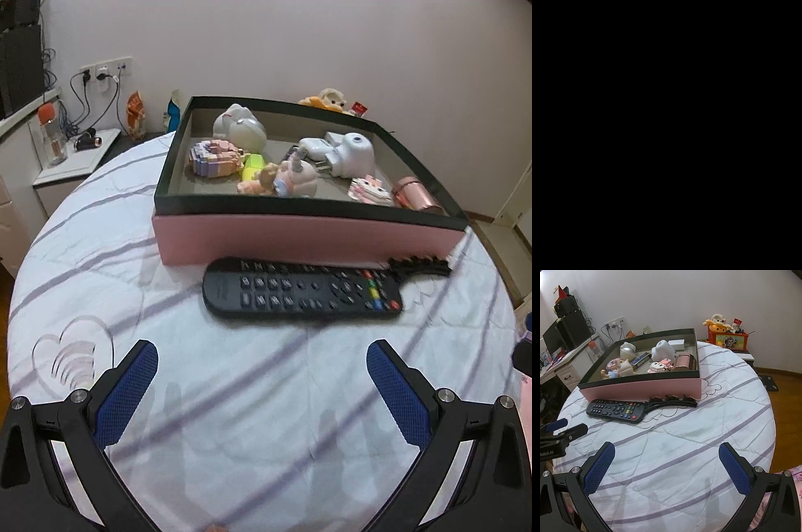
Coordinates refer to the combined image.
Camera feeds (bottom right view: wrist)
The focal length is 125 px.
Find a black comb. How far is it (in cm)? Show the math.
Location: (672, 402)
Edges: (645, 406), (695, 399)
Apparent size = sqrt((695 - 645)^2 + (406 - 399)^2) = 50 px
Actual size ≈ 8.9 cm
Distance from the camera = focal length * actual size / apparent size = 125 * 8.9 / 50 = 22.2 cm
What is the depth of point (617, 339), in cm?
110.7
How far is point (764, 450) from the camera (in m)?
0.132
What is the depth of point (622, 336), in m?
1.078
